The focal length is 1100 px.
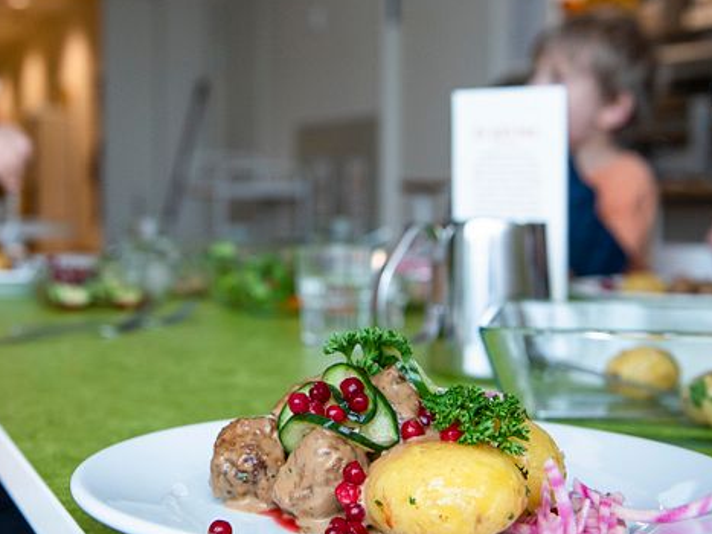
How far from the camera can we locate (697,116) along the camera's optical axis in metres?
4.20

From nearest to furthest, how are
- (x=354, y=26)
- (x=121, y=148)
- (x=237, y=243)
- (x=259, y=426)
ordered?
1. (x=259, y=426)
2. (x=237, y=243)
3. (x=354, y=26)
4. (x=121, y=148)

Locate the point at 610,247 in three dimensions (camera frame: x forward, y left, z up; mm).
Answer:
(2114, -484, 36)

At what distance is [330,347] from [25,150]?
1.75m

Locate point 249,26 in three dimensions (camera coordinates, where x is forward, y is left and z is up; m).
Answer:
(9.08, 0.89, 1.99)

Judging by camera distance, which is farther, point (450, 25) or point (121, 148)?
point (121, 148)

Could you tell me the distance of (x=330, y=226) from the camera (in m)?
2.29

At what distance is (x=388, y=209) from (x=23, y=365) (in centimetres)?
566

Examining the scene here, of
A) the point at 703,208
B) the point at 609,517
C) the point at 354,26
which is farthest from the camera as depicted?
the point at 354,26

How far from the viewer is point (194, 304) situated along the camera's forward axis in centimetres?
188

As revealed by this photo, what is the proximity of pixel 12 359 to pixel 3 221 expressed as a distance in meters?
4.62

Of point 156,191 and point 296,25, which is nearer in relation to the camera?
point 296,25

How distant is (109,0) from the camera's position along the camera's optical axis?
32.0 ft

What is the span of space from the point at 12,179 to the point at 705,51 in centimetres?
314

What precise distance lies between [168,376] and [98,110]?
10756 mm

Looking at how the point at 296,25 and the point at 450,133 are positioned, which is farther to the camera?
the point at 296,25

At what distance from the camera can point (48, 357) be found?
129cm

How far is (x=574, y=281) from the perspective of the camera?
167 cm

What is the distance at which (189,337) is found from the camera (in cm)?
148

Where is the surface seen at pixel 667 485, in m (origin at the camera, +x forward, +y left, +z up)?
(0.61, -0.17, -0.12)

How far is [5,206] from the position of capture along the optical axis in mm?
6867

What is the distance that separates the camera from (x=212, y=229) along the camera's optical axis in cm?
957

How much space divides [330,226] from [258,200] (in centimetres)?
658
